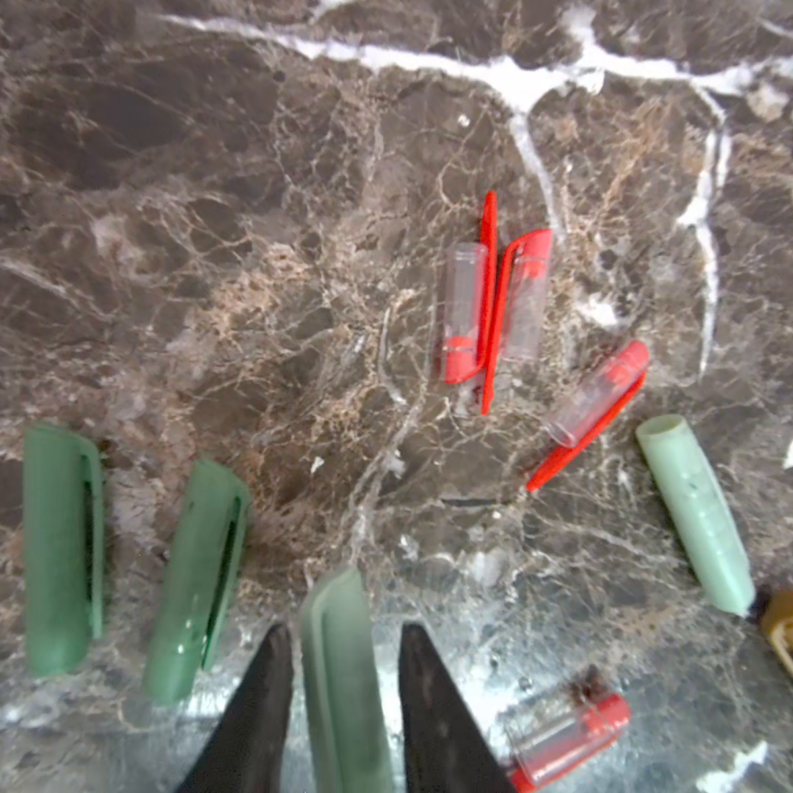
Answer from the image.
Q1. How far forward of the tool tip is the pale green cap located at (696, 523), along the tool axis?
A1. 1.5 inches.

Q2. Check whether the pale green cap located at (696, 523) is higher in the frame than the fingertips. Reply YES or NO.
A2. YES.

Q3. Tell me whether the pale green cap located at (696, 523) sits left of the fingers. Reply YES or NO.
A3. NO

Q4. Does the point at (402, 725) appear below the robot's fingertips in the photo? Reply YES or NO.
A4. YES.

